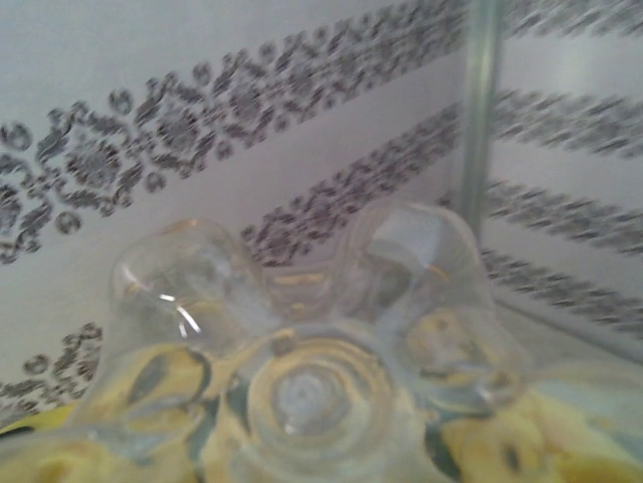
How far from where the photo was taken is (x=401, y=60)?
1.374ft

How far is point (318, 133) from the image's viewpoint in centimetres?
37.0

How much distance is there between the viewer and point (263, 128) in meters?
0.323

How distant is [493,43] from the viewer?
0.495 meters

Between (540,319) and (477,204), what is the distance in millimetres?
230

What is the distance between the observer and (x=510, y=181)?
1.929 feet

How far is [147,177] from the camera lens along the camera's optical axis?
0.880 feet

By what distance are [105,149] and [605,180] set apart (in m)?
0.562

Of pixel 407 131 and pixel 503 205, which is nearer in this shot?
pixel 407 131

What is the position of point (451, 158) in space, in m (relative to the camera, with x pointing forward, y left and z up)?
(0.571, -0.198, 0.125)

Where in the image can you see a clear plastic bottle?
[302, 333]

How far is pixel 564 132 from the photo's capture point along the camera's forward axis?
50.5cm

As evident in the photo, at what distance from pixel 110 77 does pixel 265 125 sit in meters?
0.122

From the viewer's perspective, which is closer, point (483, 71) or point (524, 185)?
point (483, 71)

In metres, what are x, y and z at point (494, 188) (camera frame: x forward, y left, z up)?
(0.612, -0.280, 0.087)

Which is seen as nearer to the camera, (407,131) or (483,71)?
(407,131)

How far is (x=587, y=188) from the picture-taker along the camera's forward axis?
1.703 feet

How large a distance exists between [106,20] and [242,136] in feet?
0.382
